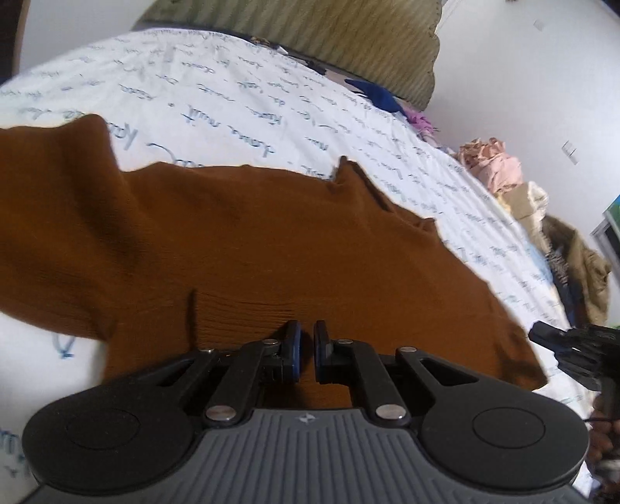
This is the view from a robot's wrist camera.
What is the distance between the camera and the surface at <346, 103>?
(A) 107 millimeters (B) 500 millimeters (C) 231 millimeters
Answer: (B) 500 millimeters
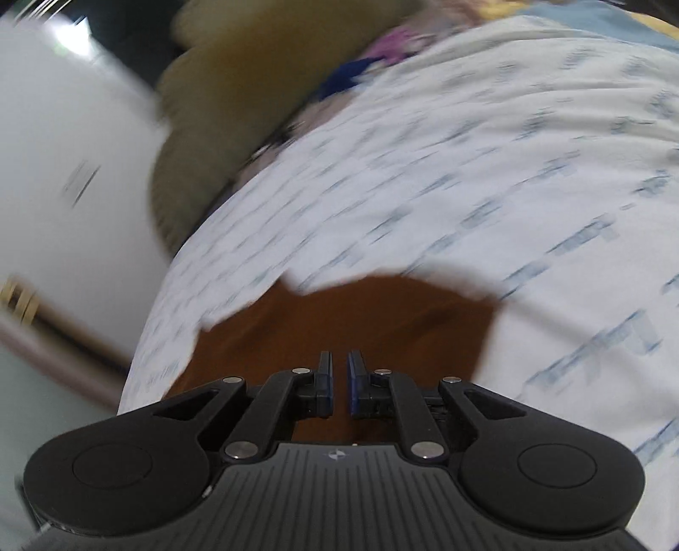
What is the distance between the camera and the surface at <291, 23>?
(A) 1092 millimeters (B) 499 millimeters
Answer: (A) 1092 millimeters
